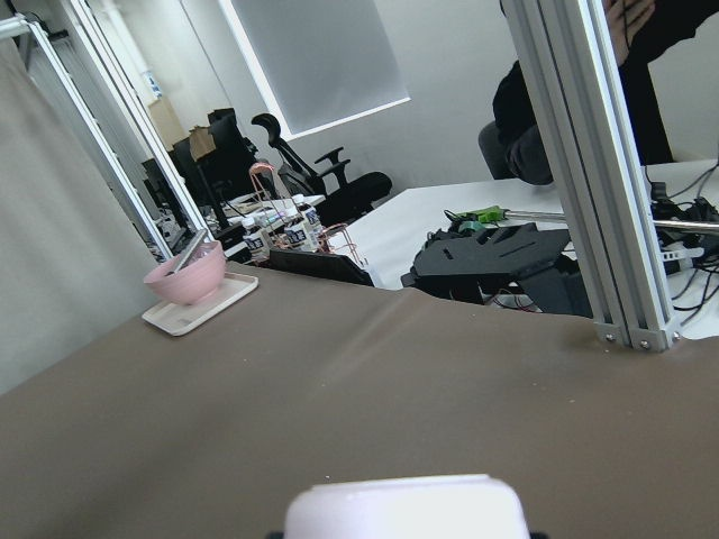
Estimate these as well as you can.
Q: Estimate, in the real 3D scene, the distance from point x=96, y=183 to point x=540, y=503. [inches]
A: 72.2 inches.
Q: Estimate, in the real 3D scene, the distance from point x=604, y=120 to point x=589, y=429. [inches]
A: 9.7 inches.
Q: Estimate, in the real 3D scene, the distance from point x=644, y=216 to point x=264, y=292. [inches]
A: 31.5 inches.
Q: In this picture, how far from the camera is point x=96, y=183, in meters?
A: 1.807 meters.
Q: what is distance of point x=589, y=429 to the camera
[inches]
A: 16.7 inches.
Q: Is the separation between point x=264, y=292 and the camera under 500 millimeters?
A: No.
